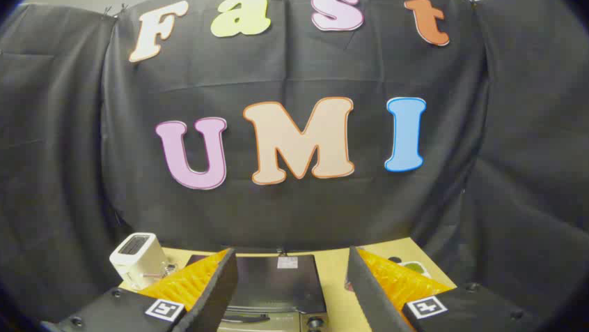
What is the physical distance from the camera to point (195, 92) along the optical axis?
0.700 metres

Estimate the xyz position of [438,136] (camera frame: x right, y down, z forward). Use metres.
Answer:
(0.561, -0.131, 0.752)

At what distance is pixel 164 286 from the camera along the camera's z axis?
0.082 metres

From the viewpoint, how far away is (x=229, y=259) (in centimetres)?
12.3

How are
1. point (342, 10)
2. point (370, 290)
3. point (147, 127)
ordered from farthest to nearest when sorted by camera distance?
point (147, 127), point (342, 10), point (370, 290)

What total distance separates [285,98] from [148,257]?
0.748 metres

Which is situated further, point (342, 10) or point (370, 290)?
point (342, 10)

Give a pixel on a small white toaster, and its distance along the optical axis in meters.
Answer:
[138, 258], 0.518 meters

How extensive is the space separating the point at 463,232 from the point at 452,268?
25.0 cm

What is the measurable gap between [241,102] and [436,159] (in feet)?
2.509

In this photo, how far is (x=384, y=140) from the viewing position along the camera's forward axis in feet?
2.480

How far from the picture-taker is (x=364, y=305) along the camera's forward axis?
0.314ft

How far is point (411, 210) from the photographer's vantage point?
0.838 m

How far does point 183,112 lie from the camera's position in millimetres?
723

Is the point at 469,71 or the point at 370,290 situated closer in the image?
the point at 370,290

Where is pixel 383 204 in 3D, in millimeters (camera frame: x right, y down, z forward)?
(344, 173, 827)

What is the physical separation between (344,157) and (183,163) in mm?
586

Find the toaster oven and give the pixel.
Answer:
(276, 298)

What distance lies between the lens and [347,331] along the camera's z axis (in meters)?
0.425
